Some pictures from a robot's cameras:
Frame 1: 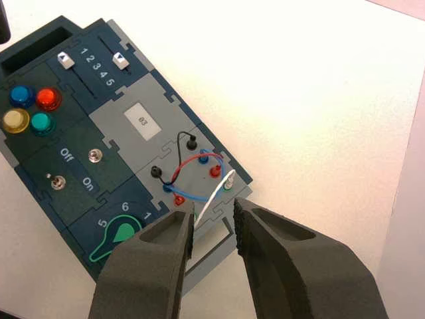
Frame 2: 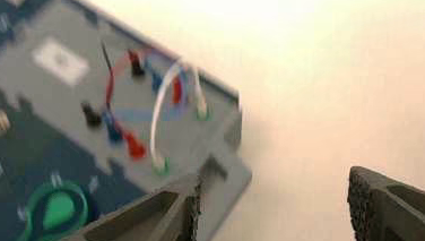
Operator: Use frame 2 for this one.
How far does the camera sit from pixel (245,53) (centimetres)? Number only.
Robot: 52.7
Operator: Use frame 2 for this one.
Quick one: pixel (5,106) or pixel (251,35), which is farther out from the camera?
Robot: pixel (251,35)
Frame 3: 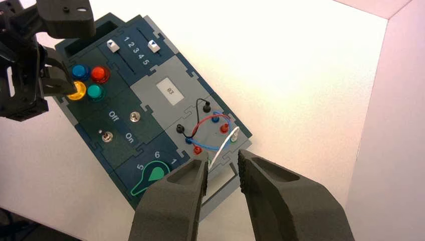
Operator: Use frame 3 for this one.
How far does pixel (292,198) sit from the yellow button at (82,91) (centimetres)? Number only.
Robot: 38.4
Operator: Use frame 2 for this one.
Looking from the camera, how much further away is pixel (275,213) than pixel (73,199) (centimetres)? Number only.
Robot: 9.7
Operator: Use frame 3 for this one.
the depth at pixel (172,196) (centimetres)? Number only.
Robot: 7.5
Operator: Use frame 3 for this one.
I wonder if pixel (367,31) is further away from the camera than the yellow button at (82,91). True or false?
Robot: True.
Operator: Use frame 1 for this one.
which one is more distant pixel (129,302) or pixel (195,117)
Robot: pixel (195,117)
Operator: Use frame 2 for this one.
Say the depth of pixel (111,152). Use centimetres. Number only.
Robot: 39.5
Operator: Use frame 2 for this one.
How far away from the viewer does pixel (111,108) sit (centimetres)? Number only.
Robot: 41.1
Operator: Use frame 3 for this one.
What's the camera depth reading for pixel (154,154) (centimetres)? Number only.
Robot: 34.6
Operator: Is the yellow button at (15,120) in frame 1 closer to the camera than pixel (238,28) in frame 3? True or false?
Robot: True.
